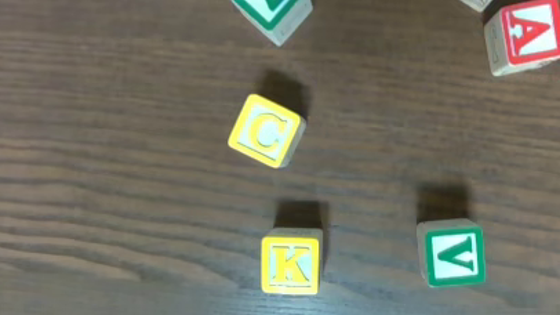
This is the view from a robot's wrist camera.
The yellow cube at pixel (x=271, y=127) is approximately 0.032 m in width.
The distance between the lens and the yellow cube at pixel (x=271, y=127) is 0.230 m.
